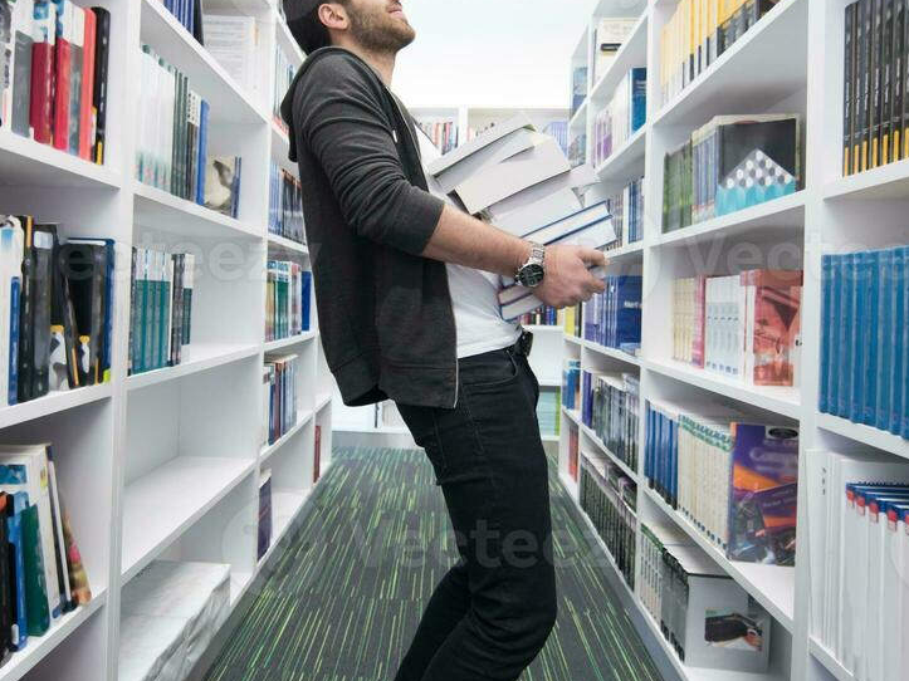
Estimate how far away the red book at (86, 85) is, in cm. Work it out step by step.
Edge pixels: (90, 9), (84, 159)
Real size ≈ 24.6 cm
Size in pixels = √((90 - 84)² + (159 - 9)²) = 150 px
Focal length ≈ 740 px
Distance from the camera = focal length × real size / size in pixels = 740 × 24.6 / 150 = 121.4 cm
